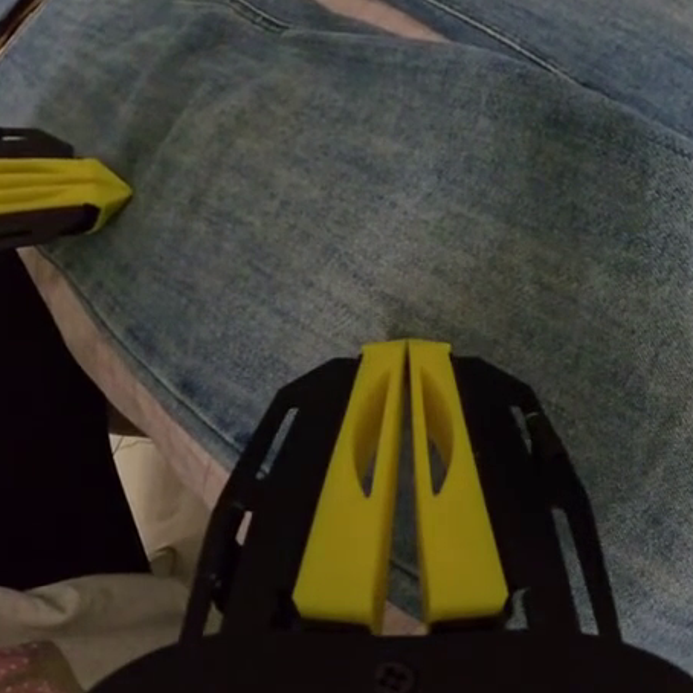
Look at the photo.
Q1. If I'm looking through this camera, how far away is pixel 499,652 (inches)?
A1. 1.7 inches.

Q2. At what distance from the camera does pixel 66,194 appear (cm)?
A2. 17.5 centimeters.

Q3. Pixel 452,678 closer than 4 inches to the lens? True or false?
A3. True.

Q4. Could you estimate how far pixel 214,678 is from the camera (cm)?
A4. 4.6 centimeters.

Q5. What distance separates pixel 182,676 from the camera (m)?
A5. 0.046 meters.

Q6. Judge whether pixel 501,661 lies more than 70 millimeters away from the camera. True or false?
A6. False.

